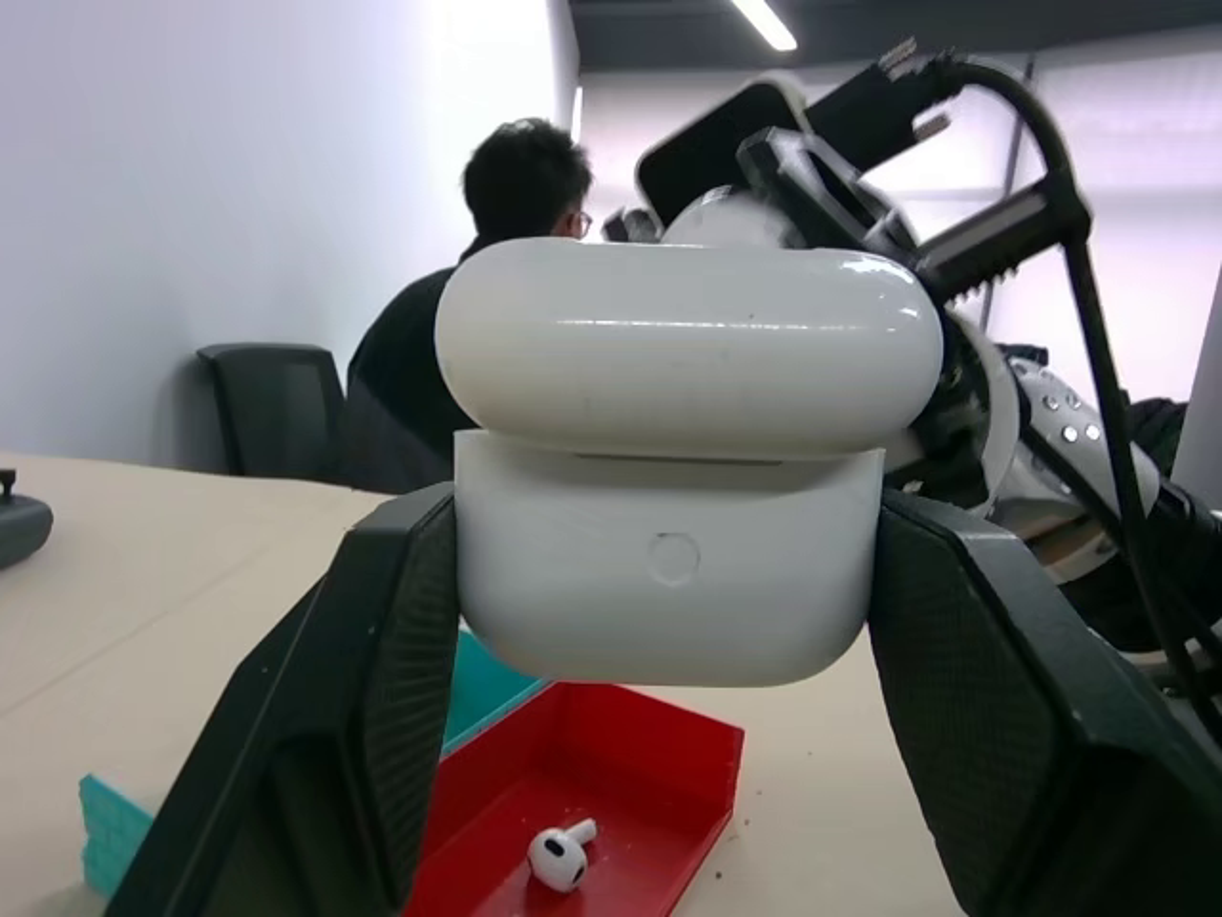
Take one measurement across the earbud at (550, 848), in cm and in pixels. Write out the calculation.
Actual size ≈ 2.0 cm
Edge pixels: (530, 843), (587, 859)
Apparent size = √((587 − 530)² + (859 − 843)²) = 59 px
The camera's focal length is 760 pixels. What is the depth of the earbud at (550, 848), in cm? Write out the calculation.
Depth = focal length × actual size / apparent size = 760 × 2.0 / 59 = 25.8 cm
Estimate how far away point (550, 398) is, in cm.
7.9
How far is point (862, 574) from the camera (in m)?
0.088
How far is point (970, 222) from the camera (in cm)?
14.4
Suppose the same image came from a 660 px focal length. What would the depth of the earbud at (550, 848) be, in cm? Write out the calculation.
Depth = focal length × actual size / apparent size = 660 × 2.0 / 59 = 22.4 cm
